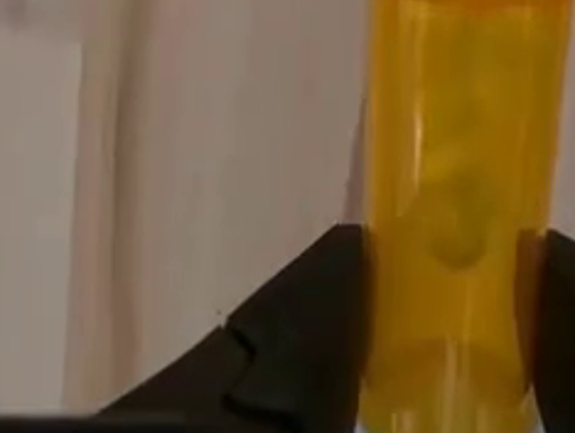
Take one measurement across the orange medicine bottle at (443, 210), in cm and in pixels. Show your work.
Actual span ≈ 2.1 cm
Edges: (366, 206), (545, 217)
Apparent span = √((545 - 366)² + (217 - 206)²) = 179 px
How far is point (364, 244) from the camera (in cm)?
9.7
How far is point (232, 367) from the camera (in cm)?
6.7
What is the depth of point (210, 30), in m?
0.253
